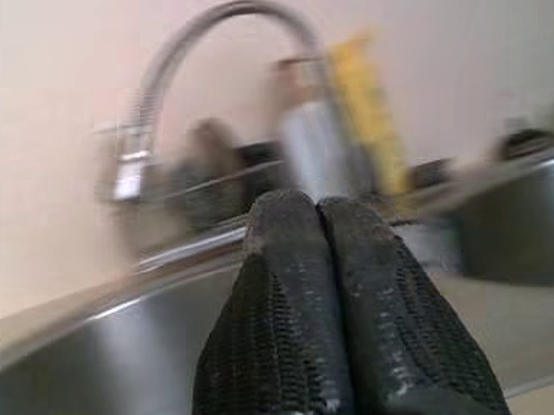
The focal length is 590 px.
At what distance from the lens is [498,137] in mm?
705

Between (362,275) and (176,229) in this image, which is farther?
(176,229)

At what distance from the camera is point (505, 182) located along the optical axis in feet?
1.95

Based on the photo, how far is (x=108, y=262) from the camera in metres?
0.73

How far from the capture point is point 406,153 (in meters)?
0.70

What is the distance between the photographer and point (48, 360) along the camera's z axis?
0.56 m

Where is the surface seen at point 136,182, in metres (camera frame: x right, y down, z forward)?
(-0.111, -0.020, 0.465)

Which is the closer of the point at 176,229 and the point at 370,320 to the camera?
the point at 370,320

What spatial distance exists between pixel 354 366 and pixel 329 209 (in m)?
0.03

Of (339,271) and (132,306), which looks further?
(132,306)

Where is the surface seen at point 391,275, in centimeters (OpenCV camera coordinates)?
(1.4, 0.8, 7.1)

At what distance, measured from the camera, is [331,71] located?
66.4cm

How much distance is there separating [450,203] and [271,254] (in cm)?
52.2

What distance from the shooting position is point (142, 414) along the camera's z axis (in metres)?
0.58

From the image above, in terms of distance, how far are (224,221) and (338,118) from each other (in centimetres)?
17.3

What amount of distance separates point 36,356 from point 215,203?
230mm

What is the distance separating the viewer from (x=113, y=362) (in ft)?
1.93

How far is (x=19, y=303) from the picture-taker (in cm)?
74.4

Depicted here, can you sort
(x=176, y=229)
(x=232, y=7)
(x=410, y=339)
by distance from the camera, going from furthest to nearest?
(x=176, y=229) > (x=232, y=7) > (x=410, y=339)

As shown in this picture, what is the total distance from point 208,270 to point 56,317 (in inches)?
6.95

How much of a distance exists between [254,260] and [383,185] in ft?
1.94

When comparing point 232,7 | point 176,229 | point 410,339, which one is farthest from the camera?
point 176,229

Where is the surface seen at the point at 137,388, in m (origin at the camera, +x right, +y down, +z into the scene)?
(-0.135, 0.175, 0.588)
